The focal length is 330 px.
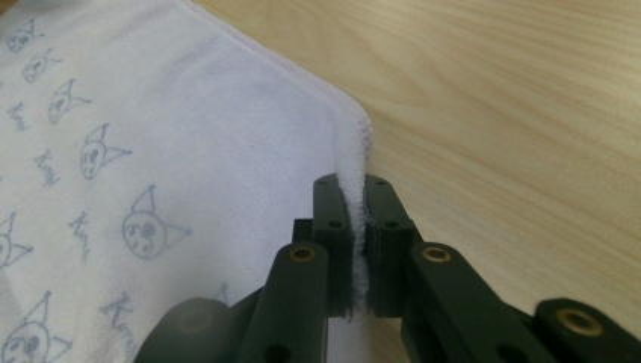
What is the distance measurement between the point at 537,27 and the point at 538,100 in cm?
4.3

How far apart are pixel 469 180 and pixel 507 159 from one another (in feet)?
0.056

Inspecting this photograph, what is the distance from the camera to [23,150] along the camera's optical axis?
17.9 centimetres

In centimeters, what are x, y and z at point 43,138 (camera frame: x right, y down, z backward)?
(-15.1, -2.3, -17.8)

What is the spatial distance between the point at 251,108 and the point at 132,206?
0.067m

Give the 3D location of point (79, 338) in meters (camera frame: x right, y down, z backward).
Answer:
(-0.080, 0.052, -0.108)

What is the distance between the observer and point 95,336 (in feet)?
0.349

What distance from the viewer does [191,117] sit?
6.32 inches

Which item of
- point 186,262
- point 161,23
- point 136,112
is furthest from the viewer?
point 161,23

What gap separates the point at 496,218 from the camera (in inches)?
4.55

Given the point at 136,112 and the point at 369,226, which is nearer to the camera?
the point at 369,226

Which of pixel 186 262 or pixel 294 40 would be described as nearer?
pixel 186 262

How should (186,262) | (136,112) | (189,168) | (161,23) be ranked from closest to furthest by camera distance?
(186,262) → (189,168) → (136,112) → (161,23)

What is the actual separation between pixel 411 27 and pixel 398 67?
0.027m

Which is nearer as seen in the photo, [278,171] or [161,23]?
[278,171]

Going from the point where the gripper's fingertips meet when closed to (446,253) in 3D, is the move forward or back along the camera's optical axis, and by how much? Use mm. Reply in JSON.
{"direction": "back", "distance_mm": 44}

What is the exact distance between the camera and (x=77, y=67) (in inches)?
7.62

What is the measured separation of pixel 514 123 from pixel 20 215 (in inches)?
9.04

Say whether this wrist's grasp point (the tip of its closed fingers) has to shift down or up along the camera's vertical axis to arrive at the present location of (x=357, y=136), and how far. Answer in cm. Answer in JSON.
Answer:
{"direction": "up", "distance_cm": 2.3}

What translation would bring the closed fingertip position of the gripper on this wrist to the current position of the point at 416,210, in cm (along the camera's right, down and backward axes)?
(2.7, 0.5, -1.0)

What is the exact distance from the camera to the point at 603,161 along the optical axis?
117 mm

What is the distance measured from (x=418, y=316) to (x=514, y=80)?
11.9 centimetres

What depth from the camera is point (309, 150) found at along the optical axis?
127 mm

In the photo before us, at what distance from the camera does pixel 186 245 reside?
119 millimetres

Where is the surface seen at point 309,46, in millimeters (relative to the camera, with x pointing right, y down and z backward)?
(-6, -71, -174)

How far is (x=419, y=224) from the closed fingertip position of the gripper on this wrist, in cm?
3.0

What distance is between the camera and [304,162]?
0.124 m
